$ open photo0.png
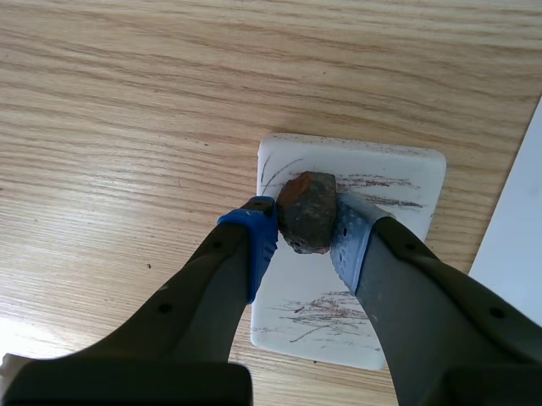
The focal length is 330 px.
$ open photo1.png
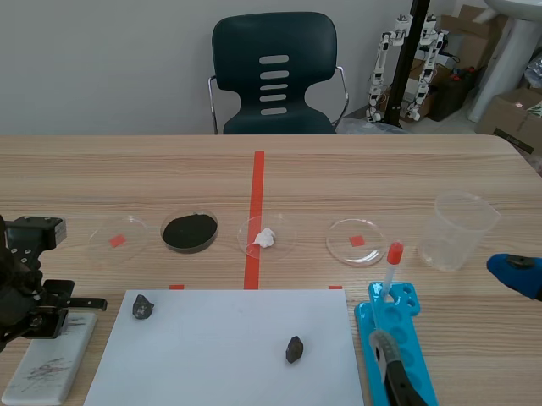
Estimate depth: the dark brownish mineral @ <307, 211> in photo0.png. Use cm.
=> It's about 12.6 cm away.
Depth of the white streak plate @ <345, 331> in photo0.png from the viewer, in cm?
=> The white streak plate @ <345, 331> in photo0.png sits about 14.3 cm away.
